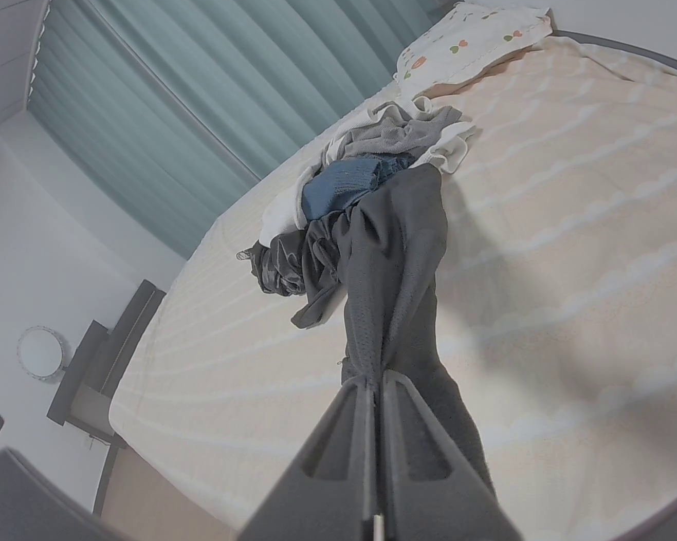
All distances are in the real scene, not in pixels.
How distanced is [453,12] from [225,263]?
128.0 cm

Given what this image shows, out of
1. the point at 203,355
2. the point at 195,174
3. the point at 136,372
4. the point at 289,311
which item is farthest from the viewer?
the point at 195,174

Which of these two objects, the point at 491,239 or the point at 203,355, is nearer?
the point at 491,239

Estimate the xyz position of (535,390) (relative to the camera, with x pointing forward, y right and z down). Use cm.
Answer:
(14.6, 13.1, 8.6)

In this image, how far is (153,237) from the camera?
268.8cm

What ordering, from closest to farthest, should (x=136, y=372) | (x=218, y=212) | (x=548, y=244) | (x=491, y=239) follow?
(x=548, y=244)
(x=491, y=239)
(x=136, y=372)
(x=218, y=212)

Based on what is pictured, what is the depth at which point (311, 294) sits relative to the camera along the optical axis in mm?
383

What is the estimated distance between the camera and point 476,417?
16.7 cm

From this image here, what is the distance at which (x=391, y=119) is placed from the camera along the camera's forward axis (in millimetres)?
435

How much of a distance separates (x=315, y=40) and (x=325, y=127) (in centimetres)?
53.8

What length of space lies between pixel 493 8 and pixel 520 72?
37.9 cm

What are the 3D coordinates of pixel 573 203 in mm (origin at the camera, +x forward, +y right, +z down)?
(191, 223, -59)

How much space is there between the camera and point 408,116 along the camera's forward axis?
44.3 centimetres

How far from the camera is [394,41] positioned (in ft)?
3.708

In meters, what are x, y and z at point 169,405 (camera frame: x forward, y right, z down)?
(0.557, -0.405, 0.327)

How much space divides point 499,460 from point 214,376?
0.491 metres

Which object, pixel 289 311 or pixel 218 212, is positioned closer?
pixel 289 311

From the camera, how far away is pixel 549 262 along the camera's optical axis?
0.608ft

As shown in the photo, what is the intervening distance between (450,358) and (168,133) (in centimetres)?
235.6

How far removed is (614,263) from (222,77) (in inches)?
78.03

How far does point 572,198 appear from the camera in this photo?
19.3 centimetres

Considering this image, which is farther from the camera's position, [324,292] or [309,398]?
[324,292]

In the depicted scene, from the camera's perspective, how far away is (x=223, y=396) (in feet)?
1.385
